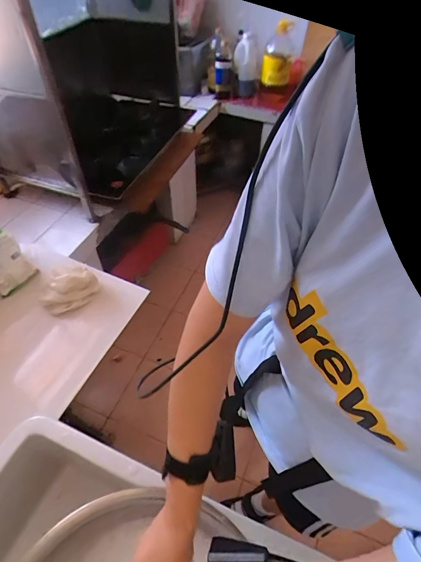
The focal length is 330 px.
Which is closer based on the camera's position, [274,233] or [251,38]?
[274,233]

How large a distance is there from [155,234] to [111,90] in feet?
2.05

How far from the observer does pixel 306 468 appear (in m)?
0.46

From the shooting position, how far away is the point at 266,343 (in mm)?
511

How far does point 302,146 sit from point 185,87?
5.325 feet

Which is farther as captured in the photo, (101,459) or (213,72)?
(213,72)

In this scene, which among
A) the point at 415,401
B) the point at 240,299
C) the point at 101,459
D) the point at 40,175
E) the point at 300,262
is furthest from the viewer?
the point at 40,175

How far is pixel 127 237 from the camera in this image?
141.8 cm

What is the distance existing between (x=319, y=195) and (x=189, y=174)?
1539 mm

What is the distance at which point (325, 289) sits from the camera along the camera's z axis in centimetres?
27.4

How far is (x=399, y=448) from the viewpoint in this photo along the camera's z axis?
10.46 inches

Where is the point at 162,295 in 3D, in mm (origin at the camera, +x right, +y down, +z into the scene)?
(-266, 79, 1855)

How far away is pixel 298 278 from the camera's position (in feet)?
0.98

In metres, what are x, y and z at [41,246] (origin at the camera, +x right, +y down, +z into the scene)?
(-0.574, -0.118, 1.127)

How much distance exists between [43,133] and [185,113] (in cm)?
66.2

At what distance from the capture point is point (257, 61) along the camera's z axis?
1.59 meters

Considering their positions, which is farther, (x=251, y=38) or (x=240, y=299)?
(x=251, y=38)

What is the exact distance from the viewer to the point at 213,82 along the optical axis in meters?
1.60

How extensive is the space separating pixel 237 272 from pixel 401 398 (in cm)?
16.7

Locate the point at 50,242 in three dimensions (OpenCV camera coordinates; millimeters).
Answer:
(-547, -132, 1135)

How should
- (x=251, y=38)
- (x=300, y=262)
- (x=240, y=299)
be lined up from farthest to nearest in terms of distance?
(x=251, y=38) → (x=240, y=299) → (x=300, y=262)

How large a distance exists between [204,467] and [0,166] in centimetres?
121.1

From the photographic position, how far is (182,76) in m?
1.52
